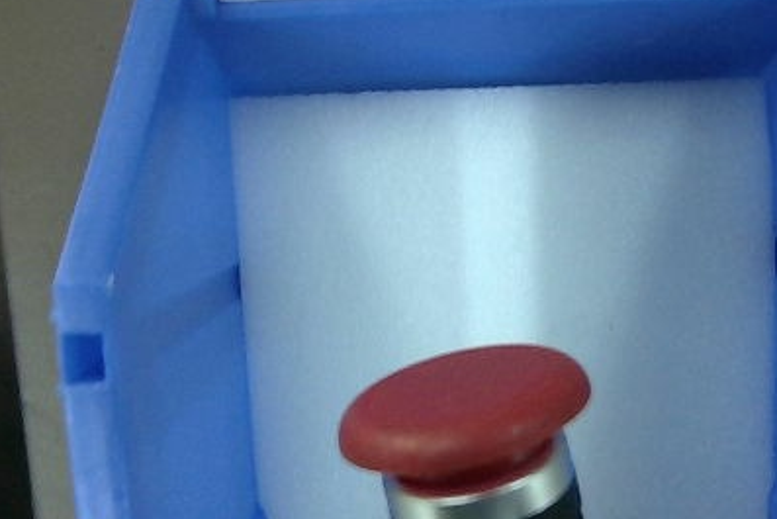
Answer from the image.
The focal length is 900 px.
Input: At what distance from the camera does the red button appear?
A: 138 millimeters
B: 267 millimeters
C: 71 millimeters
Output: A: 138 millimeters
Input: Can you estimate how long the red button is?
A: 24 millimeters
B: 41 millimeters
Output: B: 41 millimeters
